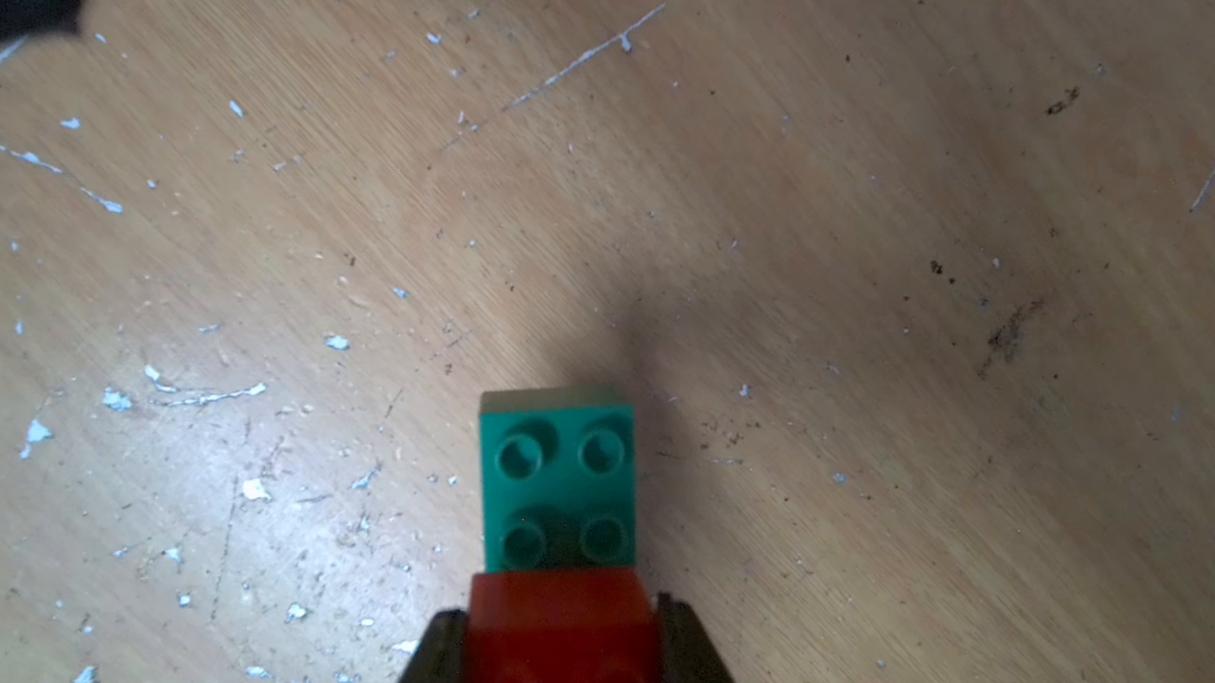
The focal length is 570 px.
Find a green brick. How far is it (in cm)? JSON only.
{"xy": [554, 480], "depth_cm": 10.9}
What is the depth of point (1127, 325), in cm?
20.5
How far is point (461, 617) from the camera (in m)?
0.092
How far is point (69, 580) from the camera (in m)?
0.181
